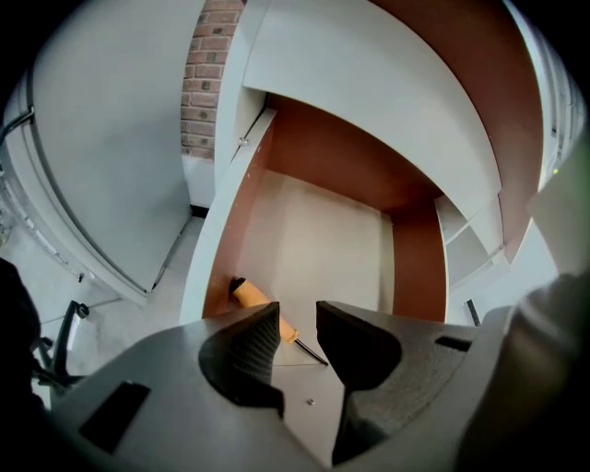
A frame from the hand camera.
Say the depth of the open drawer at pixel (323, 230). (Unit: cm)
21.3 cm
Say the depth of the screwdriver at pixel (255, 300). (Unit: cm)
13.7 cm
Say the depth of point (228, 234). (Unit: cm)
9.3 cm
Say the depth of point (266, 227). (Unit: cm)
19.0 cm
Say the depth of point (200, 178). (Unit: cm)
60.4 cm
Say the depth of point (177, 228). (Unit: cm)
60.0 cm
